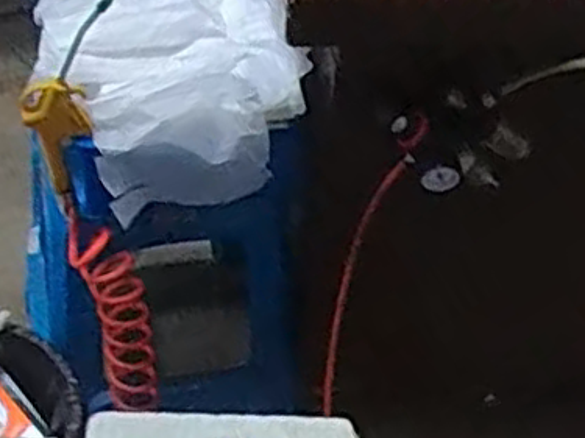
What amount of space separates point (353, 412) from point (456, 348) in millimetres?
155

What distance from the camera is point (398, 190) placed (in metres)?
0.96

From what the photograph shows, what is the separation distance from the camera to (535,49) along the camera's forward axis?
0.84 m

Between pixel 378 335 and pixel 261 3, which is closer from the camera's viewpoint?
pixel 261 3

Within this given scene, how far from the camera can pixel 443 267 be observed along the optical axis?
1.07 meters

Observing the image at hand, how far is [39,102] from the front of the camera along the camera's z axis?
0.89 m

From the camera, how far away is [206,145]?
945 millimetres

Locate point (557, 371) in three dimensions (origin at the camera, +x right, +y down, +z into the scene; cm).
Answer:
(31.7, 18.3, 116.5)

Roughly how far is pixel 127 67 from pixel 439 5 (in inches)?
11.47

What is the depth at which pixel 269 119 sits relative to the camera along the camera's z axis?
949 mm

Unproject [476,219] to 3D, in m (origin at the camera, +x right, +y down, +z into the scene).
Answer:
(0.195, 0.000, 1.019)

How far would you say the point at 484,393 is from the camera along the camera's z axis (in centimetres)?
118.5

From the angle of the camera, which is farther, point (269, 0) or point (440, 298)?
point (440, 298)

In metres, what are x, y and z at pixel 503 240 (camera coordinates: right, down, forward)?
(0.230, 0.023, 1.054)

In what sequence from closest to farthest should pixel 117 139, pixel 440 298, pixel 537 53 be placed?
pixel 537 53 → pixel 117 139 → pixel 440 298

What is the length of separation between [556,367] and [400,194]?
0.35 m

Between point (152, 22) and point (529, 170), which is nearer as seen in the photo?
point (152, 22)

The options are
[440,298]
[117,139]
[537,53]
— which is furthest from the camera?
[440,298]

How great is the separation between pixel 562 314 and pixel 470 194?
240mm

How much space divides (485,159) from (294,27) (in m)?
0.23

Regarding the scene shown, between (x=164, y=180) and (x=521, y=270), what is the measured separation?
41.8 centimetres

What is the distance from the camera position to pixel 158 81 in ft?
2.93

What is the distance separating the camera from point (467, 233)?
1033mm
